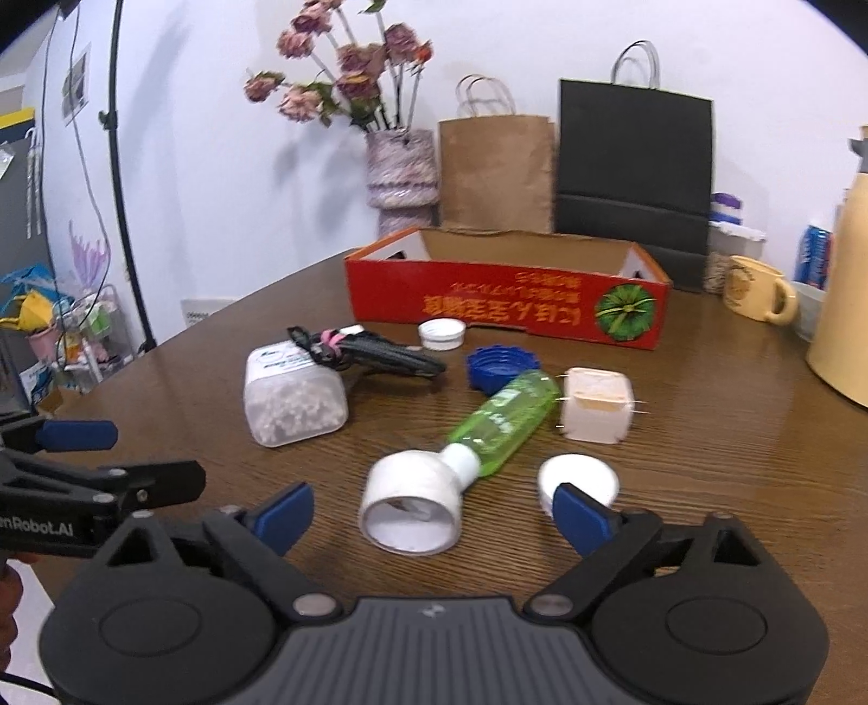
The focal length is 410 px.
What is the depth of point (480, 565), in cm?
17.1
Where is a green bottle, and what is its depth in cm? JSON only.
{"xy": [504, 415], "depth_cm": 22.2}
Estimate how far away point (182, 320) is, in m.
1.215
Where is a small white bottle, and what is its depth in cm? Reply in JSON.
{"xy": [418, 482], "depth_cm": 16.1}
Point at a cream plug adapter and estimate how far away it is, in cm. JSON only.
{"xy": [597, 404], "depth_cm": 22.7}
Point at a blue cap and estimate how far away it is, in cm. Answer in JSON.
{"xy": [502, 366], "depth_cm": 30.2}
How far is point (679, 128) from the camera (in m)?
0.421
